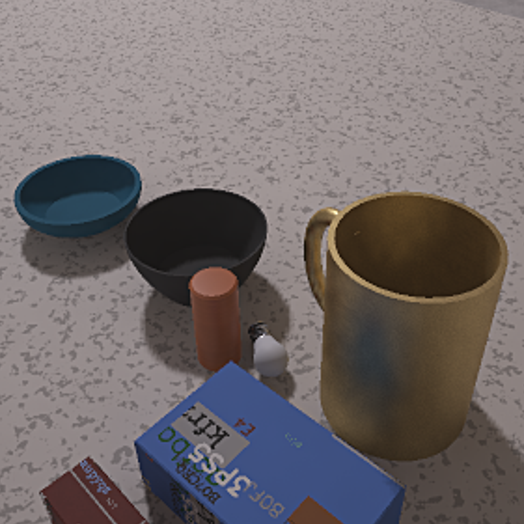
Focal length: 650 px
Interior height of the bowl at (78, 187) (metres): 0.022
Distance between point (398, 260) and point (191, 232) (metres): 0.161
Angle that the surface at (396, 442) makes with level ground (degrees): 90
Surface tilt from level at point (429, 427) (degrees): 90
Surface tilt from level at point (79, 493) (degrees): 0
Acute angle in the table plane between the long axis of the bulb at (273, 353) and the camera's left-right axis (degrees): 71
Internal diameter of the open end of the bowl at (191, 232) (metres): 0.087
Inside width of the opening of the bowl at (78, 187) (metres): 0.082
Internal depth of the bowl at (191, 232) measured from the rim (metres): 0.036
